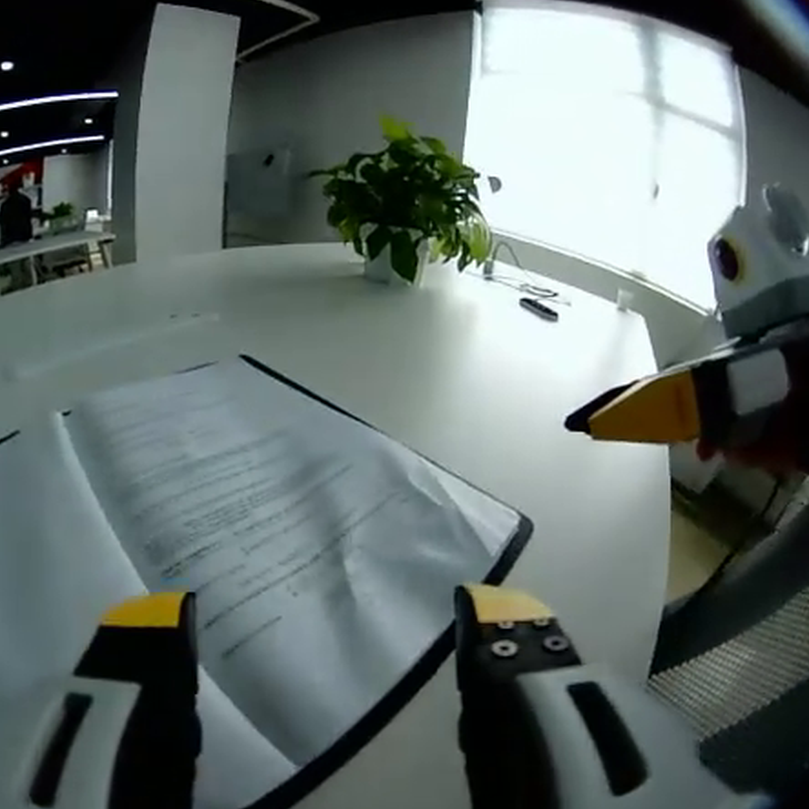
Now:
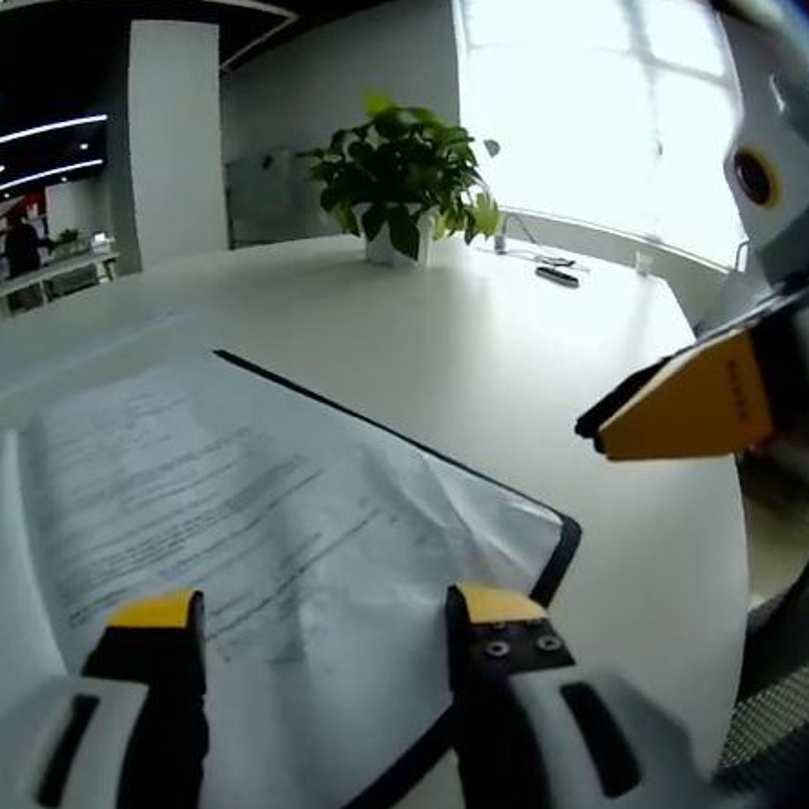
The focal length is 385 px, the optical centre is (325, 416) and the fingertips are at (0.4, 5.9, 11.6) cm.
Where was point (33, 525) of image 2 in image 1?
[107, 500]
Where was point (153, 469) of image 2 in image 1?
[211, 456]
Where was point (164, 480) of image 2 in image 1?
[222, 465]
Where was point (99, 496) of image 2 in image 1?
[167, 476]
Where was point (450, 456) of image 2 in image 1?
[441, 463]
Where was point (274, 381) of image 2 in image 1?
[296, 389]
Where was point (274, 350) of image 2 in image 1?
[292, 360]
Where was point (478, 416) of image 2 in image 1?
[460, 429]
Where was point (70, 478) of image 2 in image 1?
[135, 460]
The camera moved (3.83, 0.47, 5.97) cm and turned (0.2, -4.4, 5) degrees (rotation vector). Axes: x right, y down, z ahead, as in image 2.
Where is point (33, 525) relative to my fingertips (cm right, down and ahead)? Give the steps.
Match in image 1: (107, 500)
Lens distortion: too large to triangulate
Depth ≈ 14.5 cm
Right of the camera ≈ -14.5 cm
Down from the camera ≈ 5.5 cm
From the fingertips = (right, down, depth) - fingertips = (-14.5, 5.5, 14.5) - (0.4, 5.9, 11.6) = (-14.9, -0.4, 2.9) cm
Between the fingers? no
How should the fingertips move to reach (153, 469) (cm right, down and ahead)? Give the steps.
Match in image 1: (211, 456)
Lens distortion: too large to triangulate
Depth ≈ 18.5 cm
Right of the camera ≈ -8.9 cm
Down from the camera ≈ 2.8 cm
From the fingertips = (right, down, depth) - fingertips = (-8.9, 2.8, 18.5) - (0.4, 5.9, 11.6) = (-9.3, -3.1, 6.9) cm
Between the fingers? no
